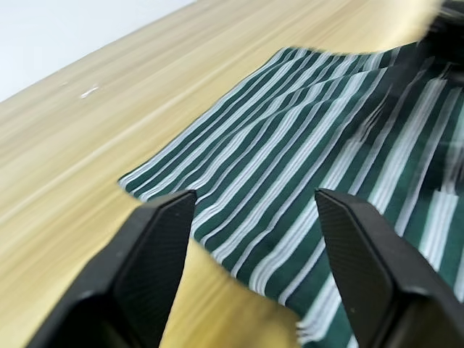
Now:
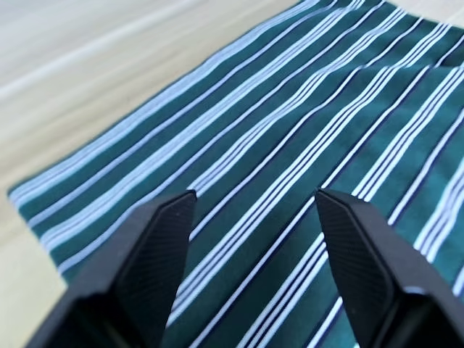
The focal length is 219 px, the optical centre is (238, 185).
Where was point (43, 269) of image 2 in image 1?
hidden
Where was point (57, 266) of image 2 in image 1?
hidden
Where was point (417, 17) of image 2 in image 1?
[349, 54]
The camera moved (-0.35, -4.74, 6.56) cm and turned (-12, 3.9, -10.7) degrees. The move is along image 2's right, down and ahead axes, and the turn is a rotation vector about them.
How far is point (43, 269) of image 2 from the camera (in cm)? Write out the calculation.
In image 1: hidden, so can't triangulate
Depth by eye ≈ 11.2 cm
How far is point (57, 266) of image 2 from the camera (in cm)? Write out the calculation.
In image 1: hidden, so can't triangulate
Depth by eye ≈ 11.2 cm
